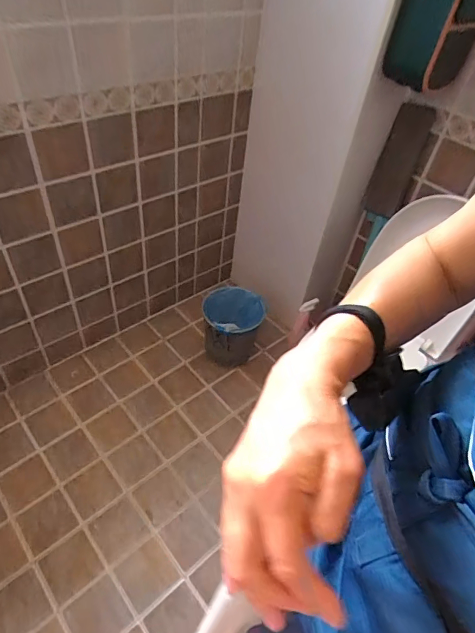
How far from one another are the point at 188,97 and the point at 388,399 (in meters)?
1.21

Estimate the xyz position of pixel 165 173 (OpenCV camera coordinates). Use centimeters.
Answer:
(-24.4, -48.6, 137.8)

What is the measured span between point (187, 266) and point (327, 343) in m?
1.42

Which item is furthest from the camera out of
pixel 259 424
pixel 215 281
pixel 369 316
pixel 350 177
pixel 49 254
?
pixel 215 281

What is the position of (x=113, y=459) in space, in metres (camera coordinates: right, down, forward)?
(-0.400, 0.461, 1.285)

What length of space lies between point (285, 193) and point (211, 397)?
90.6 cm

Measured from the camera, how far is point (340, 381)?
271mm

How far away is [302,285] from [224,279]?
0.47 m

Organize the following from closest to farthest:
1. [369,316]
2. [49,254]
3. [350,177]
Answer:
[369,316]
[49,254]
[350,177]

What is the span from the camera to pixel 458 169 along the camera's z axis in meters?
1.18

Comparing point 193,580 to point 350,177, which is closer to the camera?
point 193,580

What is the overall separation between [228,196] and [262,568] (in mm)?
1465

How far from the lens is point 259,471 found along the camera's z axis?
22.2 cm

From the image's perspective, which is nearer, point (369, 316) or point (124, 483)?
point (369, 316)

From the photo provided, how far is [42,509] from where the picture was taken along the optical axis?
1.15 metres

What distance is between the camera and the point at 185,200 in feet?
4.88

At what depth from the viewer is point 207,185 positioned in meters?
1.51

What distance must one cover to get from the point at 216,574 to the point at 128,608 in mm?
244

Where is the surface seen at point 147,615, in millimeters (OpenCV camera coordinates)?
(-230, 762, 1013)

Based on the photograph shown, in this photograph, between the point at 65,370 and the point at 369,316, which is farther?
the point at 65,370

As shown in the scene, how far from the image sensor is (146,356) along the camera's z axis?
153.1 cm

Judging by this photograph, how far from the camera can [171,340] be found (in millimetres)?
1634

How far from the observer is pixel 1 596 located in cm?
98.2
